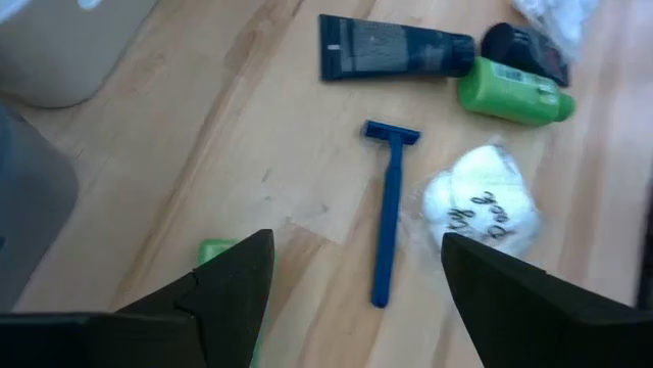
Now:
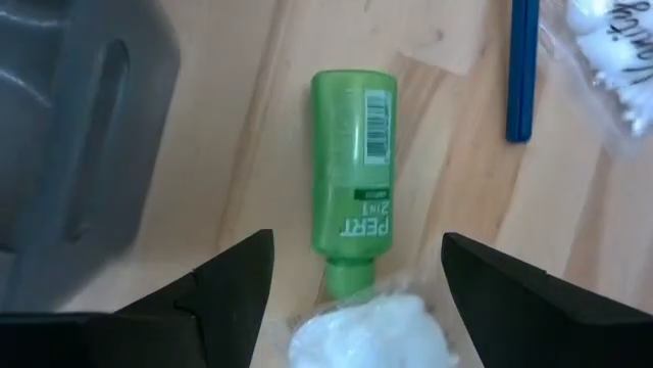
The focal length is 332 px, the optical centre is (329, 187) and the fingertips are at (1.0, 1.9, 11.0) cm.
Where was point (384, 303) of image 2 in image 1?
out of view
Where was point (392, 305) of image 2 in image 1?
out of view
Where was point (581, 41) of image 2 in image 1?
[431, 227]
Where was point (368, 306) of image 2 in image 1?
out of view
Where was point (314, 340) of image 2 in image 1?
out of view
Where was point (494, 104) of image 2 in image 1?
[362, 269]
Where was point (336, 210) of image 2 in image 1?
out of view
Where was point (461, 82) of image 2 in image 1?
[337, 248]
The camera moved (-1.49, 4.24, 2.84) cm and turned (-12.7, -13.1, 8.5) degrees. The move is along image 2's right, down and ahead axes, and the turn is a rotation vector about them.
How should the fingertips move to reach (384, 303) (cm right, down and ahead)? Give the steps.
Same point in image 1: out of view, so can't triangulate
Depth ≈ 15.0 cm
Right of the camera = (x − centre x) × depth ÷ focal length = (384 − 329) × 15.0 ÷ 332 = 2.5 cm
Down from the camera = (y − centre y) × depth ÷ focal length = (303 − 187) × 15.0 ÷ 332 = 5.2 cm
From the fingertips = (right, down, depth) − fingertips = (2.5, 5.2, 15.0) − (1.0, 1.9, 11.0) = (1.5, 3.3, 4.0) cm
Would closing now pinch that exact spot? no
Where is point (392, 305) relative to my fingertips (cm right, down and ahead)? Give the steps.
Same point in image 1: out of view, so can't triangulate
Depth ≈ 15.0 cm
Right of the camera = (x − centre x) × depth ÷ focal length = (392 − 329) × 15.0 ÷ 332 = 2.8 cm
Down from the camera = (y − centre y) × depth ÷ focal length = (305 − 187) × 15.0 ÷ 332 = 5.3 cm
From the fingertips = (right, down, depth) − fingertips = (2.8, 5.3, 15.0) − (1.0, 1.9, 11.0) = (1.8, 3.4, 4.0) cm
Would closing now pinch that exact spot? no
